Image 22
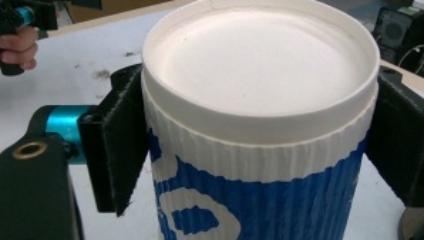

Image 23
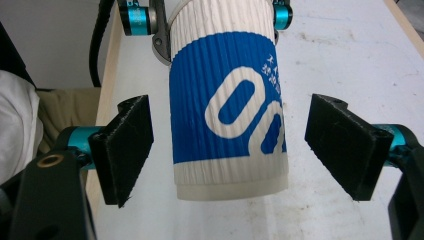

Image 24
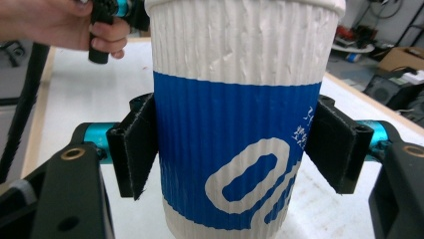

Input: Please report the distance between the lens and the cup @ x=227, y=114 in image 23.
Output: Estimated at 8.2cm.
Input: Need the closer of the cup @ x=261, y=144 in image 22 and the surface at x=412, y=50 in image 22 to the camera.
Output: The cup @ x=261, y=144 in image 22 is nearer.
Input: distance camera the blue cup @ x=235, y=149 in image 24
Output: Its depth is about 7.2cm.
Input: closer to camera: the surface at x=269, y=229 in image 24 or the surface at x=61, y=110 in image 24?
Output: The surface at x=269, y=229 in image 24 sits closer.
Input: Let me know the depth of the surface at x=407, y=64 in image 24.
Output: It's about 203.9cm away.
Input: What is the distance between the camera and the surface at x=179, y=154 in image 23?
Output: Depth: 8.9cm.
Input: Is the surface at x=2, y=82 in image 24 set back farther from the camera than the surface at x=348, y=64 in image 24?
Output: no
